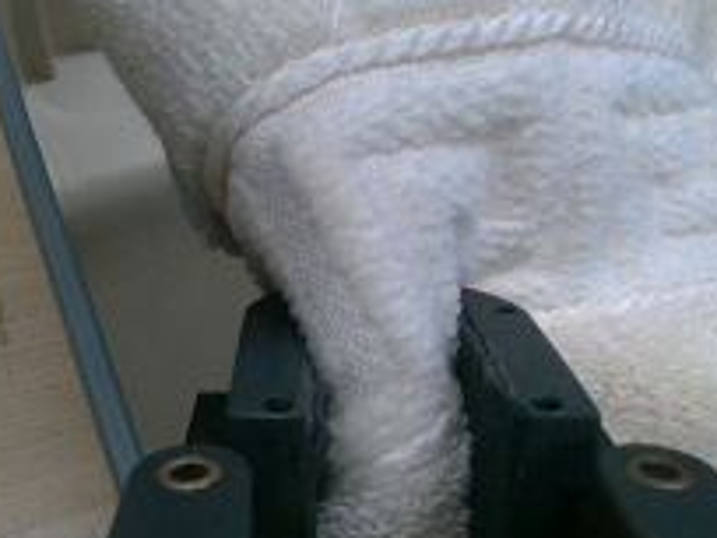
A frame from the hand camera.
### Could you estimate how far point (690, 494) is from the camera? Roughly is fine. Write numbers in words.
sixty-nine millimetres

### If I'm looking through this camera, how far away is point (476, 135)? Roughly is fine. Write numbers in words.
one hundred eleven millimetres

### From where this photo was taken, how far away is point (247, 430)? Roughly is fine. Write numbers in words.
seventy-six millimetres

### Is point (258, 353) nearer to the camera than point (79, 522), or the other way round?
point (258, 353)

### Is it point (68, 458) or point (543, 209) that's closer to the camera?
point (543, 209)

